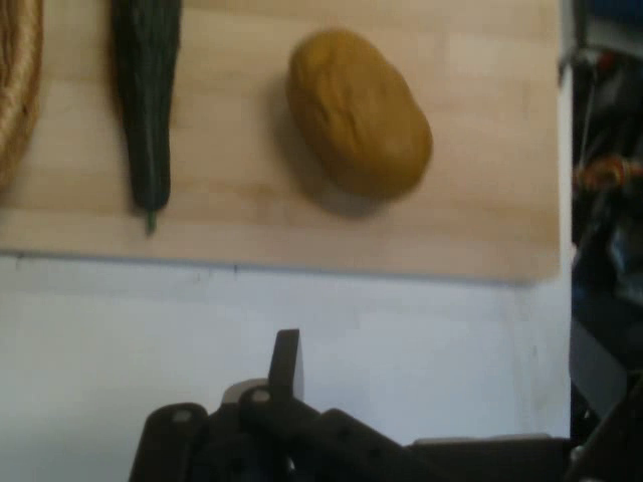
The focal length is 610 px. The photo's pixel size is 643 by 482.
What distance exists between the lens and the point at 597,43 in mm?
373

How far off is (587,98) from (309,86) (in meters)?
0.185

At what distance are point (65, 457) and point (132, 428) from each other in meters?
0.036

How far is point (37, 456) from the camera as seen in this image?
1.049 ft

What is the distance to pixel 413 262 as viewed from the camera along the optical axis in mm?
349

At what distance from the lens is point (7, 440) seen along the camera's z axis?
0.319m

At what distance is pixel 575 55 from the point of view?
37.3 cm

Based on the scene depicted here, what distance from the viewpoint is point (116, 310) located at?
0.333 m

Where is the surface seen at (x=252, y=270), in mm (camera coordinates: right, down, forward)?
(-39, 17, 343)

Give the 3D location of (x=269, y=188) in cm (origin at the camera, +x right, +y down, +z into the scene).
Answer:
(-3.0, -2.9, 34.2)

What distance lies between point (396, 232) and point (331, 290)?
0.050 metres

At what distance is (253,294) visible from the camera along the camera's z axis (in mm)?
342

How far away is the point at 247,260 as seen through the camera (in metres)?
0.338

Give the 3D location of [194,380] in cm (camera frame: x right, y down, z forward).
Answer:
(-7.0, 7.7, 33.3)

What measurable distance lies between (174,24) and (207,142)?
0.208 feet

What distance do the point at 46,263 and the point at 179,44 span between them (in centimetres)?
13.9

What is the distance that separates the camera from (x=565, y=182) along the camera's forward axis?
14.51 inches

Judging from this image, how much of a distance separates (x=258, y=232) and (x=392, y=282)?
0.271 feet
